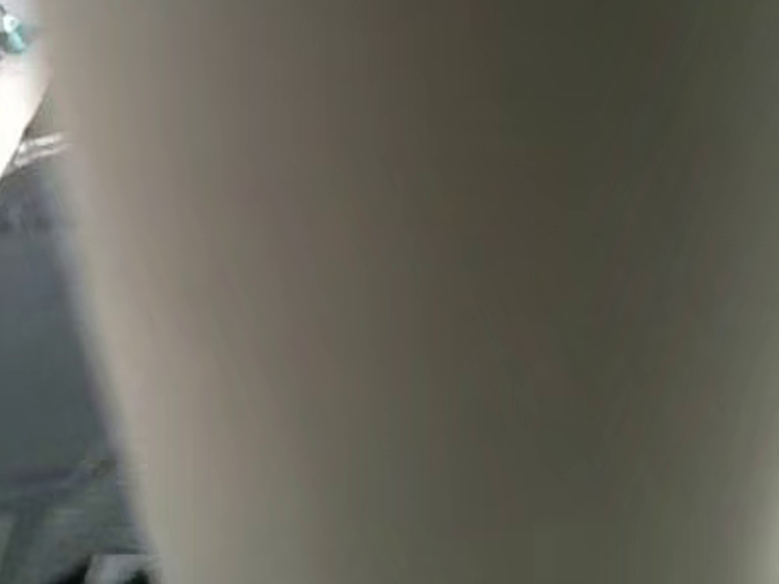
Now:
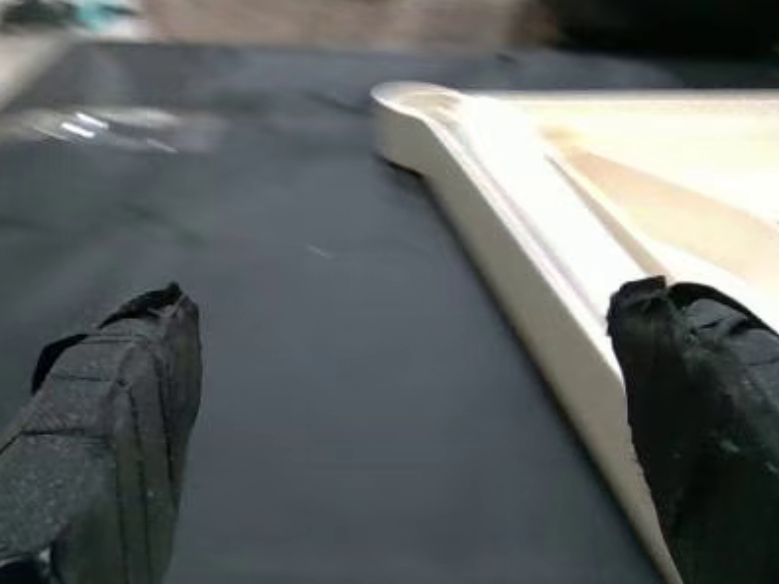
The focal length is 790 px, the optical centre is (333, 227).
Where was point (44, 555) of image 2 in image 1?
on the gripper
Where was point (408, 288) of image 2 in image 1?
hidden
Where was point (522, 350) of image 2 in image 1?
hidden
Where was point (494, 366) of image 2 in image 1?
hidden
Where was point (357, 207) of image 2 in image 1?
hidden
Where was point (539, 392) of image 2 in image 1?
hidden
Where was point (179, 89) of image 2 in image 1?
hidden
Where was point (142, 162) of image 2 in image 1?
hidden
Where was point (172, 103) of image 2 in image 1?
hidden
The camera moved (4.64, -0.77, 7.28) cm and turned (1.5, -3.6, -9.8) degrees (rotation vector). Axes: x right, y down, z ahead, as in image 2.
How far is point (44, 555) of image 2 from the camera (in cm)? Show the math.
Same point in image 1: it moves with the camera, so can't triangulate
Depth ≈ 5.8 cm
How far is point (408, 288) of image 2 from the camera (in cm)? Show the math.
Same point in image 1: hidden, so can't triangulate
Depth ≈ 35.6 cm
